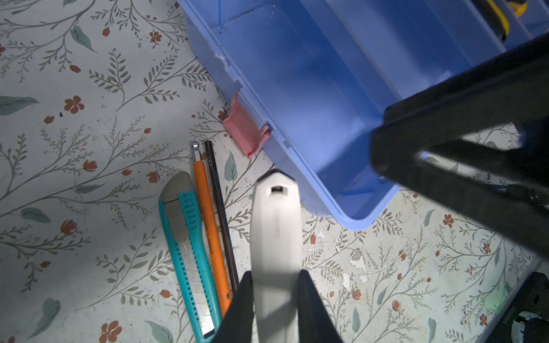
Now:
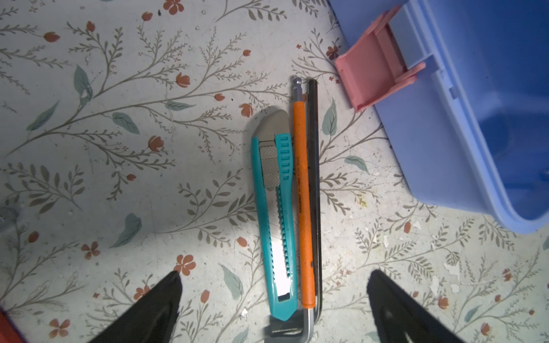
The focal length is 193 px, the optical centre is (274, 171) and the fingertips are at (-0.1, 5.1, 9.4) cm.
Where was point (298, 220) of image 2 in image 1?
[212, 261]
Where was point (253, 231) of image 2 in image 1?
[175, 281]
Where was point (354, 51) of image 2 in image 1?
[233, 115]
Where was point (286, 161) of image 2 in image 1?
[191, 213]
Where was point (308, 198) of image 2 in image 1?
[218, 239]
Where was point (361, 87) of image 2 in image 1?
[247, 139]
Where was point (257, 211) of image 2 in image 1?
[173, 262]
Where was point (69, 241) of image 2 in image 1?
out of view
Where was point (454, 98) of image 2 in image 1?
[288, 147]
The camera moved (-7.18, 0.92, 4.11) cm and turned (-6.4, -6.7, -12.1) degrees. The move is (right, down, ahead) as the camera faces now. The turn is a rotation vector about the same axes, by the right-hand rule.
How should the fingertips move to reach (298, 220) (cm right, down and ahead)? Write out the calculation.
Match in image 1: (212, 261)
Lens distortion: small
With the camera's turn undone = (212, 261) rotated by (6.4, 6.7, 12.1) degrees = (224, 222)
Parallax in x = 224 − 298 = -74 px
Pixels from centre = 224 − 274 = -50 px
Depth = (focal length × move right − pixels from centre × move ahead) / parallax = (193 × (-7.18) − (-50) × 4.11) / (-74) = (-1385.74 − (-205.5)) / (-74) = -1180.24 / (-74) = 15.9 cm
Right of the camera ≈ 1.9 cm
Down from the camera ≈ 3.8 cm
Offset = (right, down, depth) − fingertips = (1.9, 3.8, 15.9) − (-0.1, 5.1, 9.4) = (2.0, -1.3, 6.5) cm
If I closed now, would that point be between the fingertips? no
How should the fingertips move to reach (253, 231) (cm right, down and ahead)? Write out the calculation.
Match in image 1: (175, 281)
Lens distortion: small
With the camera's turn undone = (175, 281) rotated by (6.4, 6.7, 12.1) degrees = (190, 231)
Parallax in x = 190 − 253 = -63 px
Pixels from centre = 190 − 274 = -84 px
Depth = (focal length × move right − pixels from centre × move ahead) / parallax = (193 × (-7.18) − (-84) × 4.11) / (-63) = (-1385.74 − (-345.24)) / (-63) = -1040.5 / (-63) = 16.5 cm
Right of the camera ≈ -1.8 cm
Down from the camera ≈ 4.8 cm
Offset = (right, down, depth) − fingertips = (-1.8, 4.8, 16.5) − (-0.1, 5.1, 9.4) = (-1.7, -0.3, 7.1) cm
If I closed now, would that point be between the fingertips? no
